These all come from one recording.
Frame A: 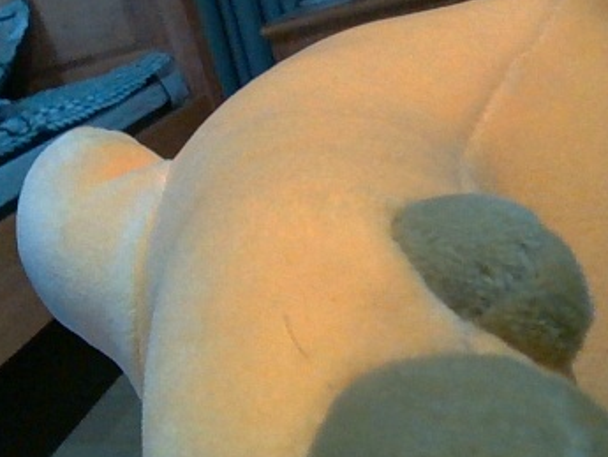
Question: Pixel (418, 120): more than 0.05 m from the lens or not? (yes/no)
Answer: Yes.

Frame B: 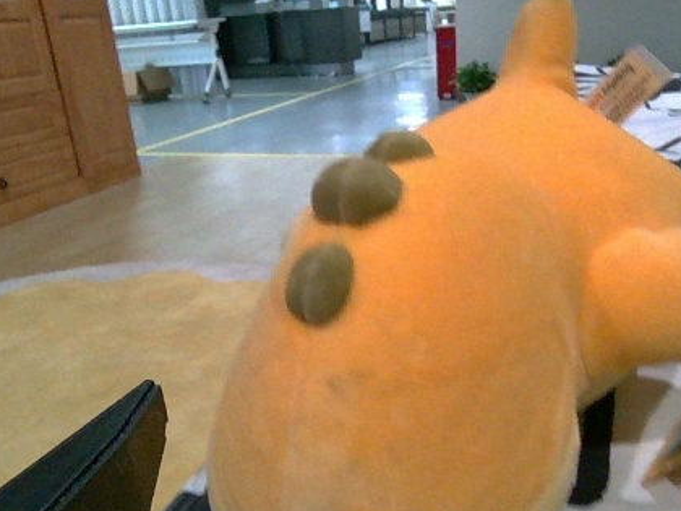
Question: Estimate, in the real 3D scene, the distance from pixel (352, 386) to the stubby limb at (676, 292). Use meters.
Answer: It's about 0.102 m.

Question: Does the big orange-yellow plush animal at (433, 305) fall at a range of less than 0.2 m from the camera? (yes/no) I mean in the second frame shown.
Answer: Yes.

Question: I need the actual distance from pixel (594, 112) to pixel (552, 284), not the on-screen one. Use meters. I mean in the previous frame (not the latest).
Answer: That's roughly 0.068 m.

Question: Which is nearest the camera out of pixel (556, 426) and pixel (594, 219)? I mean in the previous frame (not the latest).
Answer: That would be pixel (556, 426).

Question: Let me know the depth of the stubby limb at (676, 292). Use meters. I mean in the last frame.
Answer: About 0.177 m.

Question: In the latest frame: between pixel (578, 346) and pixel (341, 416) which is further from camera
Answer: The farther one is pixel (578, 346).

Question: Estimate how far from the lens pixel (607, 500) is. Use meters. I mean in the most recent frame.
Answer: 0.216 m from the camera.

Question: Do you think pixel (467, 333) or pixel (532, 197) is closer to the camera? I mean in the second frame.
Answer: It looks like pixel (467, 333) is nearer.

